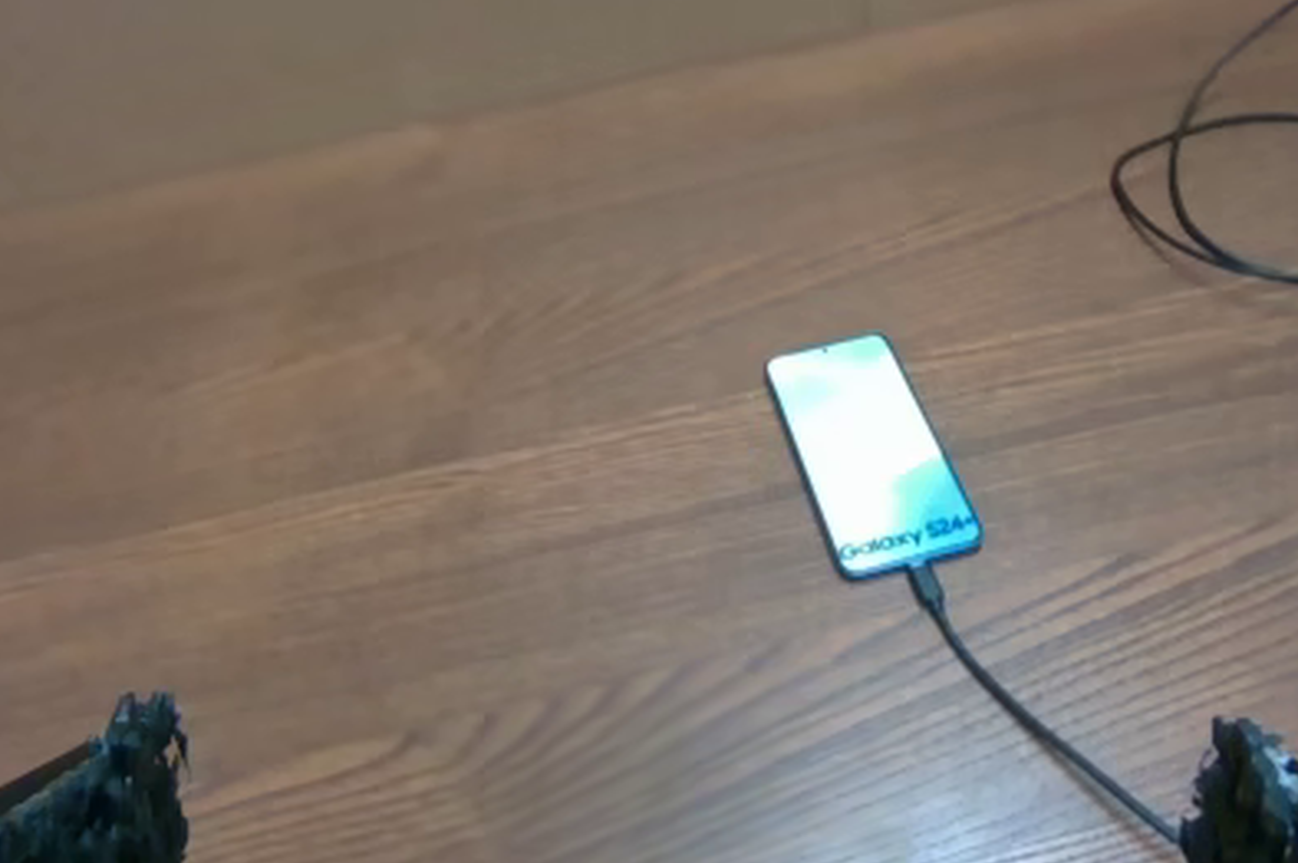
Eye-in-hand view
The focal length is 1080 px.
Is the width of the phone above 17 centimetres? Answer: No.
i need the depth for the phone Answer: 56.2 centimetres.
